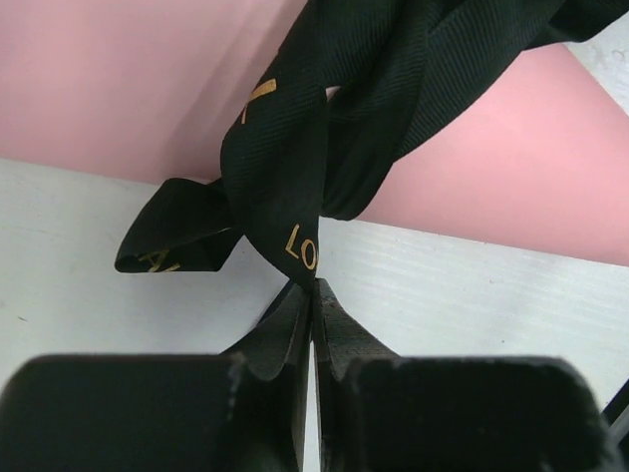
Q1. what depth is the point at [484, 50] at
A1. Around 0.106 m.

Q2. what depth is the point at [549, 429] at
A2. Around 0.029 m.

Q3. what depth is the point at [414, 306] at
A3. Around 0.179 m.

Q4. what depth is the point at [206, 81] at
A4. Around 0.135 m.

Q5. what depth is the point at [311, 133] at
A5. Around 0.110 m.

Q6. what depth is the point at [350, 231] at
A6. Around 0.164 m.

